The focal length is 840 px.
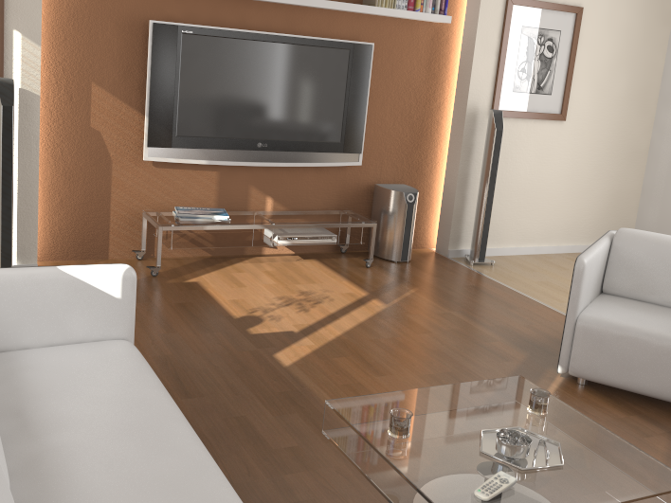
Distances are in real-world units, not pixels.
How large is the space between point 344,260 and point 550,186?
1.90 metres

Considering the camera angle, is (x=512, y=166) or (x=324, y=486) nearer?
(x=324, y=486)

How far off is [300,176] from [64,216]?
1639mm

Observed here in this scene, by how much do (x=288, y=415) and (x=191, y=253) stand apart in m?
2.47

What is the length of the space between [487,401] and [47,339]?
1646mm

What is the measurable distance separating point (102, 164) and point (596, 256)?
10.1ft

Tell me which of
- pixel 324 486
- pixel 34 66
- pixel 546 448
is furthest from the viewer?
pixel 34 66

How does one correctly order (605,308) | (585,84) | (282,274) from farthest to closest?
(585,84)
(282,274)
(605,308)

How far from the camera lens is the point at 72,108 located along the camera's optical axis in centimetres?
521

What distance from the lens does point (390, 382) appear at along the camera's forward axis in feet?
13.2

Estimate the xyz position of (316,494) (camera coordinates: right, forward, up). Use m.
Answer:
(-0.07, 3.00, -0.86)

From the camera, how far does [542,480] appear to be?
2625mm

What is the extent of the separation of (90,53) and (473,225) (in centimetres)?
309

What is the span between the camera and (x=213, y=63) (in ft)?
17.8

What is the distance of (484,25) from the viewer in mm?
6090

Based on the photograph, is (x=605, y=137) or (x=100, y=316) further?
(x=605, y=137)

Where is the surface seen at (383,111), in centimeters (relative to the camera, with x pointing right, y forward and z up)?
(36, 619, 104)

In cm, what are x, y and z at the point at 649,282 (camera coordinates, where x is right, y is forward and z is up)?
(167, 443, -17)

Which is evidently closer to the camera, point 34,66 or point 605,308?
point 605,308

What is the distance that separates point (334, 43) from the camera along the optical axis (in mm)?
5768

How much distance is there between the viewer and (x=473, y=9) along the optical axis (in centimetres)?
610

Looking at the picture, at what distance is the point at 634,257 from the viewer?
449cm

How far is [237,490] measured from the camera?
2.98m
